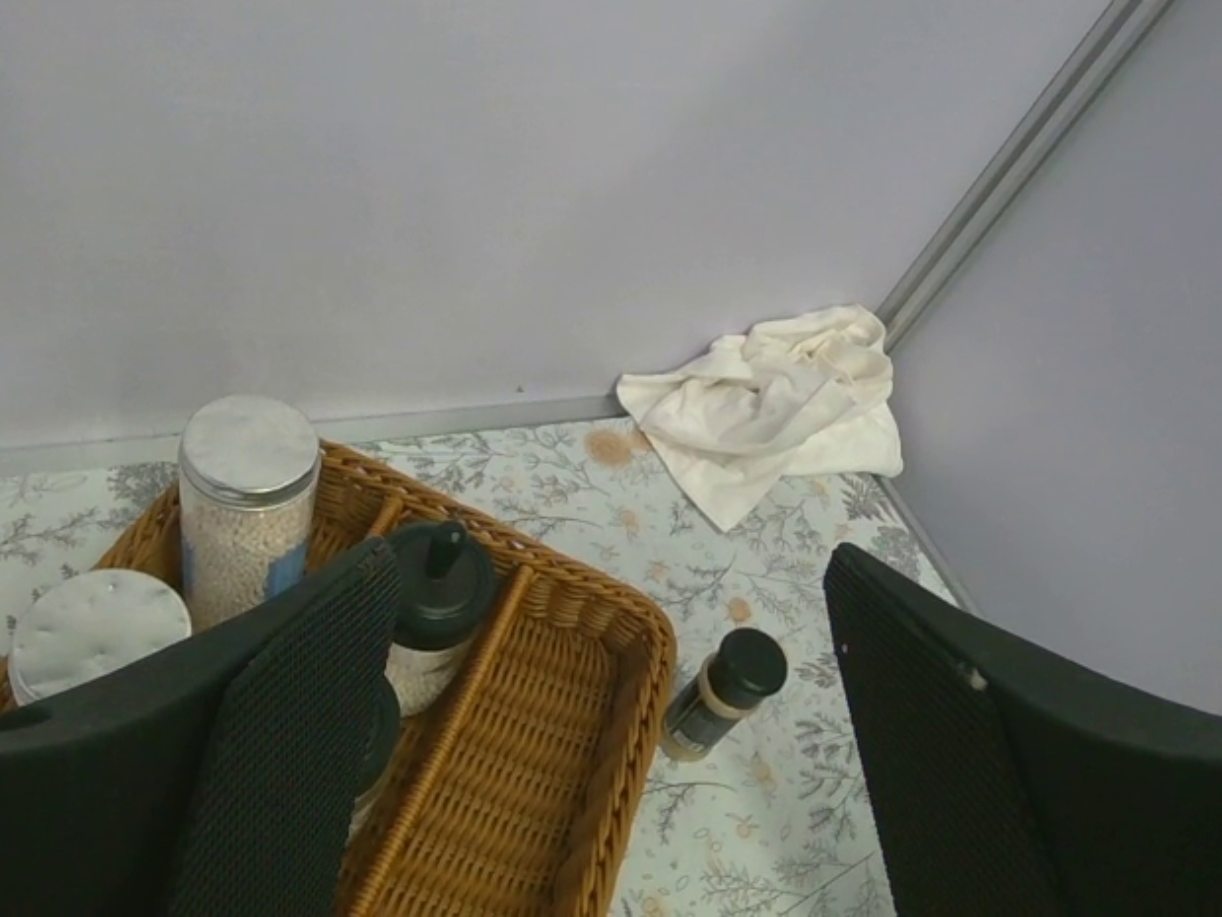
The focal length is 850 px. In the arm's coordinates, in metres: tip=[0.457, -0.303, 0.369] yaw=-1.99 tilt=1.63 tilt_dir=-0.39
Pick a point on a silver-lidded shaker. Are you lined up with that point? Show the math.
Silver-lidded shaker: pixel (251, 505)
Going straight down, the gripper lands: below the image
Gap right in the image ~ -0.090 m
Gap up in the image ~ 0.145 m
Image right, in the arm's axes = (cos(yaw), sin(yaw)) = (cos(-1.99), sin(-1.99)) = (-0.407, -0.913)
Image up, in the arm's axes = (-sin(yaw), cos(yaw)) = (0.913, -0.407)
Move = gap right * image right + gap up * image up = -0.090 * (-0.407, -0.913) + 0.145 * (0.913, -0.407) = (0.169, 0.023) m
New position = tip + move = (0.457, -0.303) + (0.169, 0.023) = (0.626, -0.280) m
Distance to move = sqrt(0.169**2 + 0.023**2) = 0.171 m
Lined up (within 0.02 m)? 0.171 >= 0.02, so no
